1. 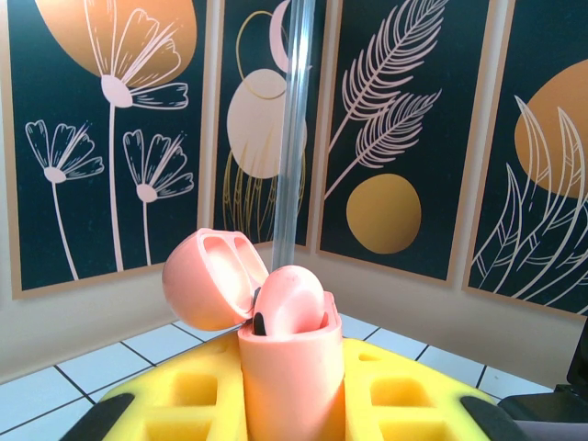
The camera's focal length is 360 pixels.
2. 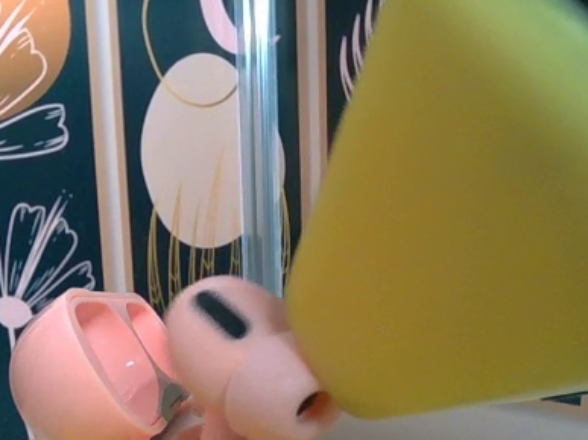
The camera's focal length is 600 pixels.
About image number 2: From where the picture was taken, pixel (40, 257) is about 57.9 centimetres away.
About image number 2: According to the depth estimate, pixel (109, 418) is 7.3 centimetres from the camera.
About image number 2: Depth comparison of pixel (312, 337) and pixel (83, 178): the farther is pixel (83, 178).
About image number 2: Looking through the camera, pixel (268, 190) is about 85.2 centimetres away.
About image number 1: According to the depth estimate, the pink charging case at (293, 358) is 6.4 centimetres from the camera.
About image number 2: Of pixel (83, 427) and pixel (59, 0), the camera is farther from pixel (59, 0).
